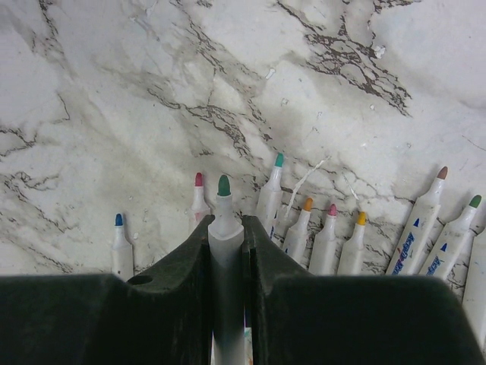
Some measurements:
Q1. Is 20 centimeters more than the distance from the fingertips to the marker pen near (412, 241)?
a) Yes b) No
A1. a)

